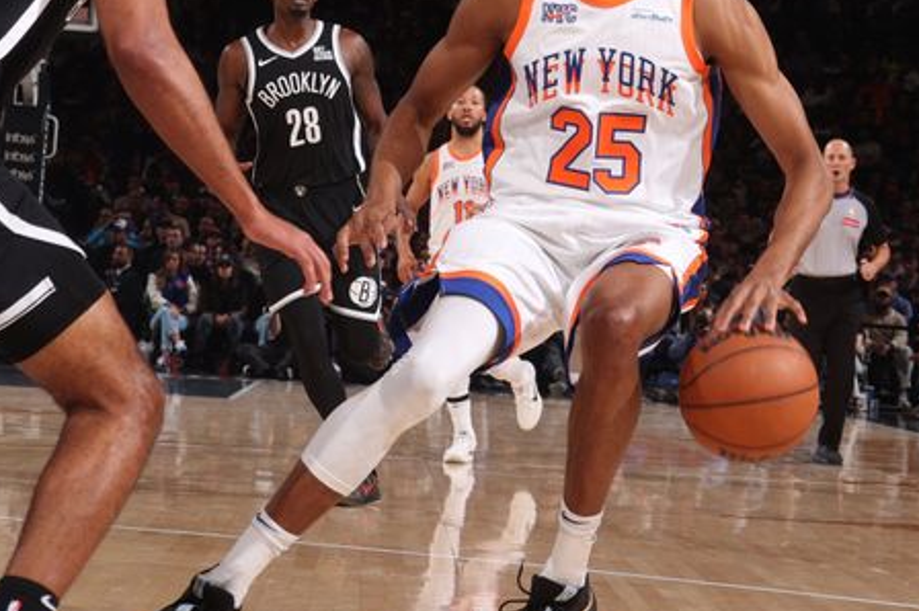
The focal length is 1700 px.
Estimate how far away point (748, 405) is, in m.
3.654
